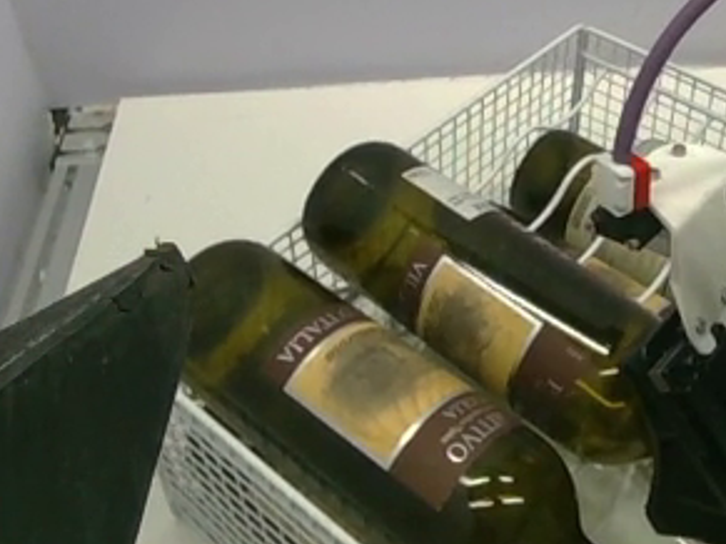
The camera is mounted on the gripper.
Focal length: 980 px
Input: gripper aperture needed for the label @ [420, 422], in centimetres?
Output: approx. 4.9 centimetres
Input: Which is nearest the camera out of the wine bottle @ [387, 223] and the label @ [420, 422]?
Output: the label
